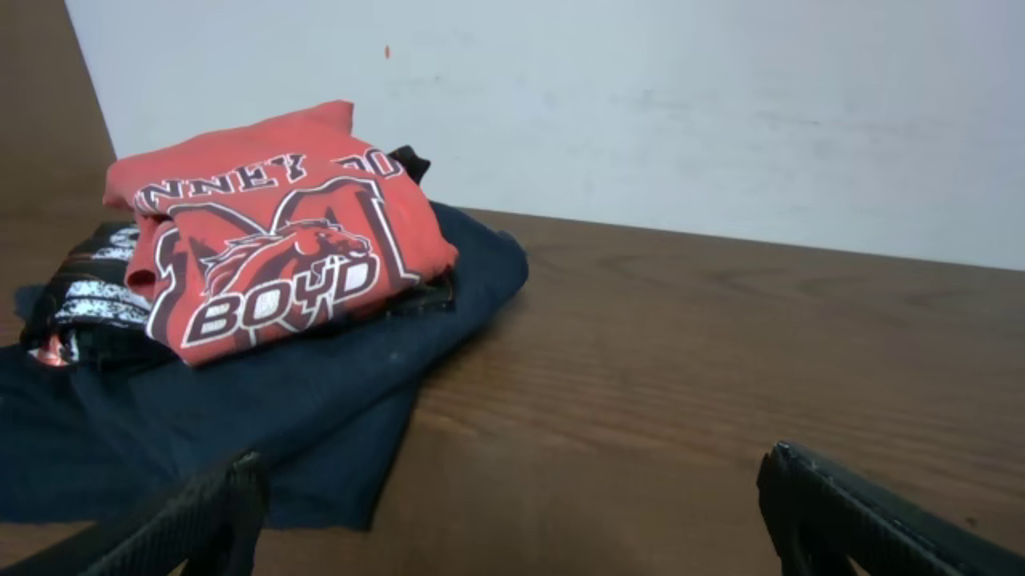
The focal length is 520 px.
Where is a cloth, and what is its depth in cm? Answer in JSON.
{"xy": [290, 234], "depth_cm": 27.9}
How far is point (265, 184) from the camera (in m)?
0.31
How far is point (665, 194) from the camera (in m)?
0.59
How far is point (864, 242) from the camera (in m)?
0.60
